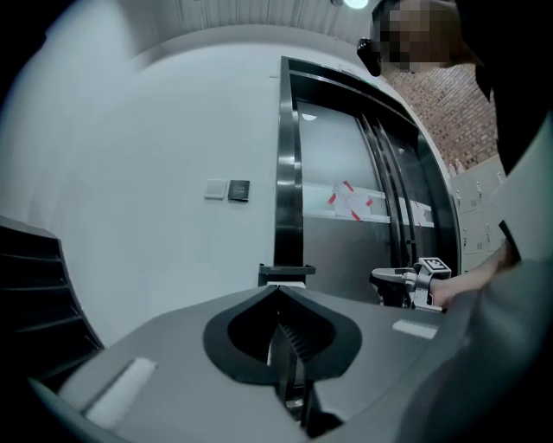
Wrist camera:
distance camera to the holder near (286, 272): 36.5 centimetres
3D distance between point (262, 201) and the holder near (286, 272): 30.2 centimetres
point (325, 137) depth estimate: 90.7 centimetres
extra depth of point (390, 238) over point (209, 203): 25.8 centimetres
